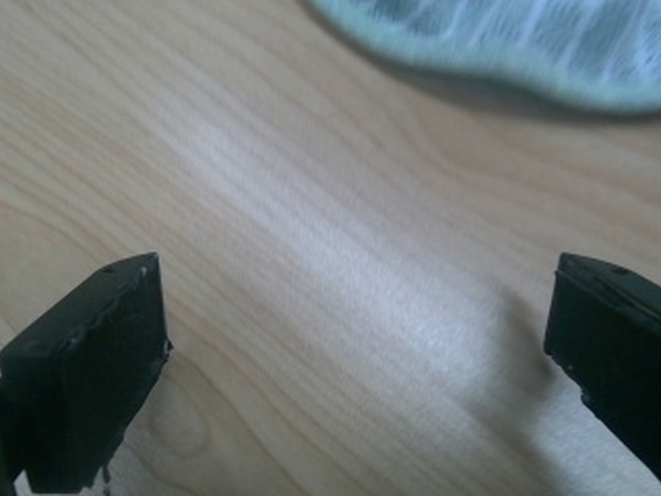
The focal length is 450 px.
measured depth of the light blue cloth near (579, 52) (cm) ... 12
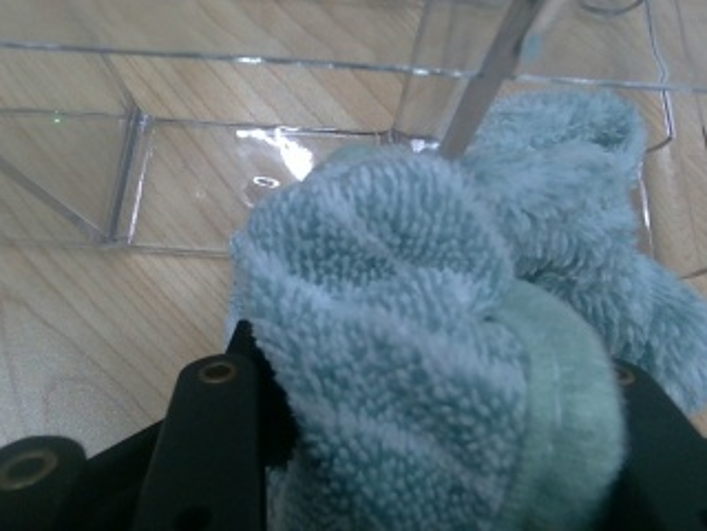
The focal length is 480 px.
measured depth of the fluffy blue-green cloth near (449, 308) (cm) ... 7
